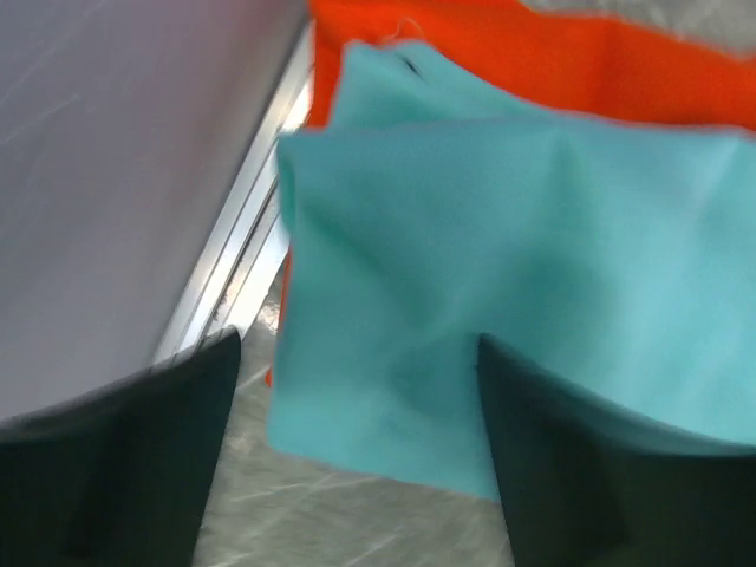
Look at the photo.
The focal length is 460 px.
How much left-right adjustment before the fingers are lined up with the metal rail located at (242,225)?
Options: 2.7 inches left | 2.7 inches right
2.7 inches left
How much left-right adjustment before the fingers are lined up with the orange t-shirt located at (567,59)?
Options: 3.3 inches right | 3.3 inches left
3.3 inches right
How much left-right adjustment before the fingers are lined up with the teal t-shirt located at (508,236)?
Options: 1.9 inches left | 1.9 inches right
1.9 inches right
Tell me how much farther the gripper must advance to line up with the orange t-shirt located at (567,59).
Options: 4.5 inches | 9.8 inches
4.5 inches
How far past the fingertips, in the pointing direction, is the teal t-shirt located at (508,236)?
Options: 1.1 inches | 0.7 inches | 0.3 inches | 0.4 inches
1.1 inches
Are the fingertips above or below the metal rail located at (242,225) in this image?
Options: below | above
below
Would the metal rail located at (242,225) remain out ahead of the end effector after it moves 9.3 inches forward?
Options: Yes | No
No
